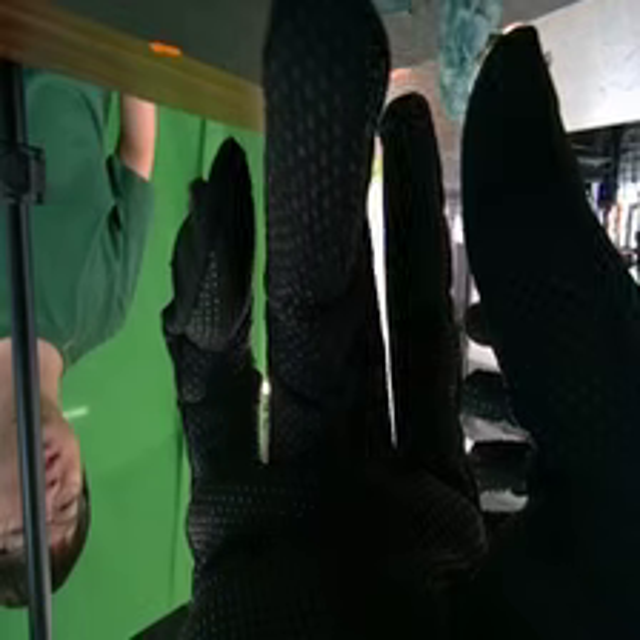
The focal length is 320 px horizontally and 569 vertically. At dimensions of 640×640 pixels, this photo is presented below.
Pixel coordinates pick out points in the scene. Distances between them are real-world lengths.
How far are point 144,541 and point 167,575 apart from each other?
15.8 cm

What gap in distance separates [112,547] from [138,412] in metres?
0.315

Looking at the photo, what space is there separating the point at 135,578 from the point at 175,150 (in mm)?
1025

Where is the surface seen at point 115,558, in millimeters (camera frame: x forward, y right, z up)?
(1290, -837, -546)

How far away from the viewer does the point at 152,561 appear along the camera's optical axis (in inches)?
55.27

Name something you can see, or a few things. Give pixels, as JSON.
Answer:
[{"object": "teal flower", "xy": [464, 55]}]

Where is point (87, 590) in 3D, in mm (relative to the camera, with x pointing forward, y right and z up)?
(1223, -903, -586)

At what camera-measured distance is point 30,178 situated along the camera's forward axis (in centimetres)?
30.6

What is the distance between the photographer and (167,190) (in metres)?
1.285

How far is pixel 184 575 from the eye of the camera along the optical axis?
1.513 m

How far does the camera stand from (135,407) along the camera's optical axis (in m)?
1.286

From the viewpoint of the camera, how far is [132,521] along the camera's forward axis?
1326 millimetres

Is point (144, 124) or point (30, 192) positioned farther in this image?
point (144, 124)

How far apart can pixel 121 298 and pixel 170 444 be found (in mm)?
672

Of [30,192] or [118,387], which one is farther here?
[118,387]

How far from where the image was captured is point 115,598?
51.40 inches

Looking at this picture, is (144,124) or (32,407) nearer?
(32,407)

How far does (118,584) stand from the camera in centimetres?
131.0
